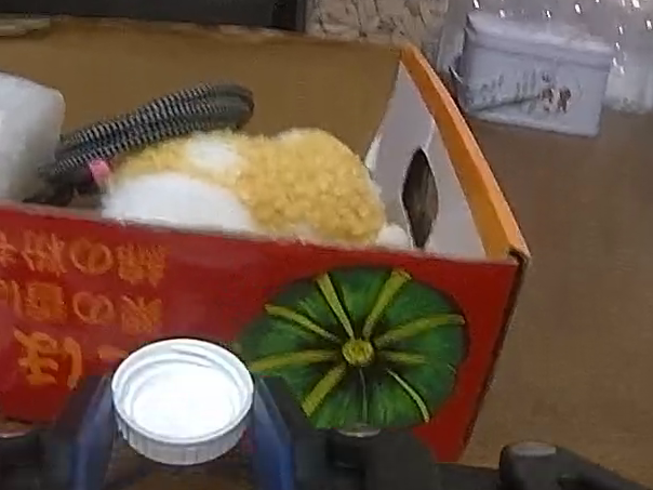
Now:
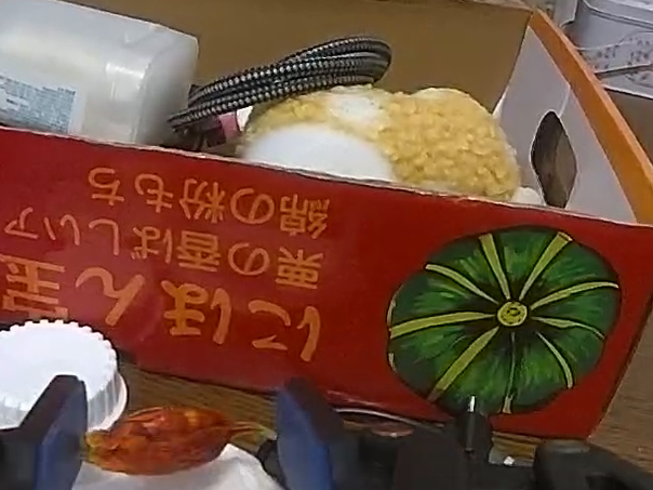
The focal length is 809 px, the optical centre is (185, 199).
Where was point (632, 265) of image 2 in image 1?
[477, 299]
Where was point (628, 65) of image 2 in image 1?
[515, 96]
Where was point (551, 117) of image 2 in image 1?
[419, 153]
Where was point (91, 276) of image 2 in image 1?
out of view
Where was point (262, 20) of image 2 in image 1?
[136, 69]
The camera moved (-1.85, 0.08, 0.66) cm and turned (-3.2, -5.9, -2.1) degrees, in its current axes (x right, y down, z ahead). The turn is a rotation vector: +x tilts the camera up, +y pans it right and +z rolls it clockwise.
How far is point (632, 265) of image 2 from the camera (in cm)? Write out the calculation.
Same point in image 1: (477, 299)
Lens distortion: too large to triangulate
Depth by eye ≈ 17.2 cm
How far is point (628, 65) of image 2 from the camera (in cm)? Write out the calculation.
Same point in image 1: (515, 96)
Lens distortion: too large to triangulate
Depth by eye ≈ 48.5 cm
